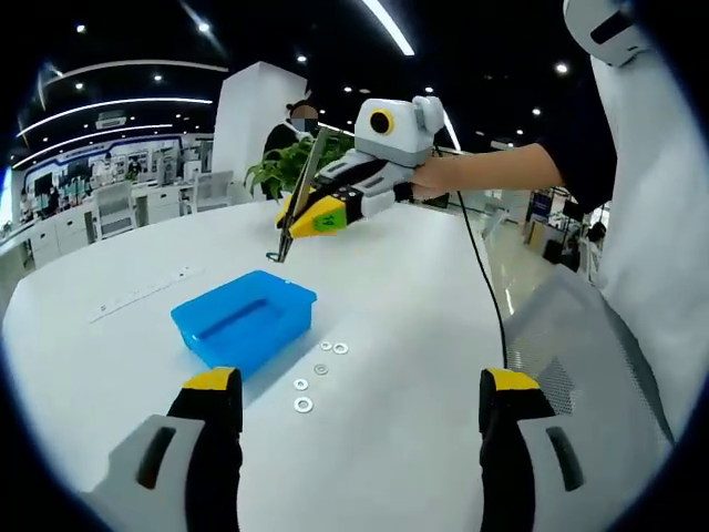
How far back from the lens is pixel (524, 256) (mm)? Number only.
4156
Depth-wise, pixel (366, 188) or pixel (240, 196): which comes first?
pixel (366, 188)
How much more distant from the viewpoint is pixel (433, 85) than pixel (452, 396) (mm)? Number only.
2718
From this vantage point, how far off is pixel (170, 279) (mm)? Number only.
358
camera to pixel (527, 337) distance pls
In mm, please. Number only.
307
How far does pixel (452, 396) sit from pixel (527, 337) (mm)? Number only.
194
